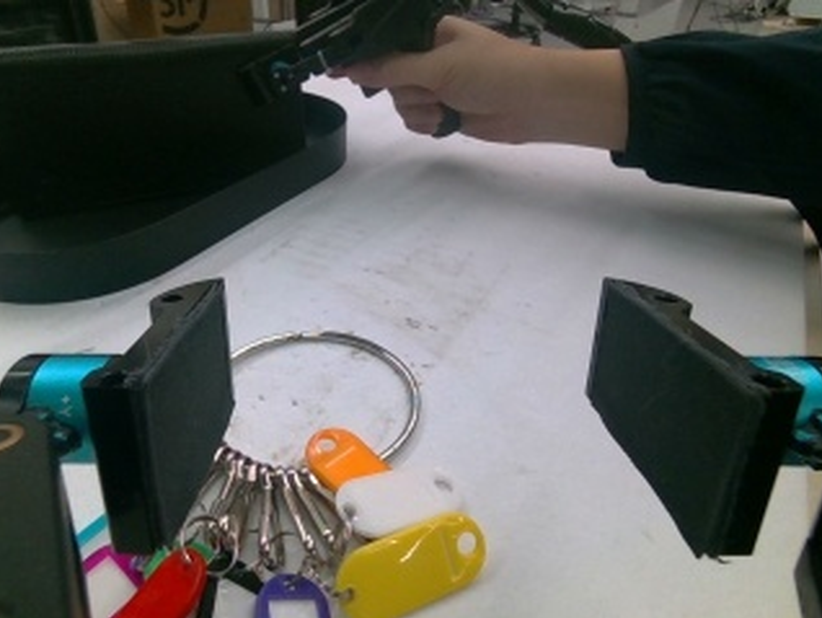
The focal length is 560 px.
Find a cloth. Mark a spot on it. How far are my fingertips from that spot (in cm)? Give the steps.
Where the fingertips would meet: at (409, 347), depth ≈ 11.4 cm
Cloth: at (771, 115), depth ≈ 31.7 cm
Forward = object depth - fingertip depth = 31.7 - 11.4 = 20.3 cm
Right of the fingertips ≈ 22.4 cm
Down from the fingertips ≈ -11.9 cm
Total distance = √(forward² + right² + down²) = √(20.3² + 22.4² + (-11.9)²) = 32.5 cm
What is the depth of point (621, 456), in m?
0.209
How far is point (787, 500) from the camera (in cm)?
19.4
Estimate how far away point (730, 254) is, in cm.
32.5
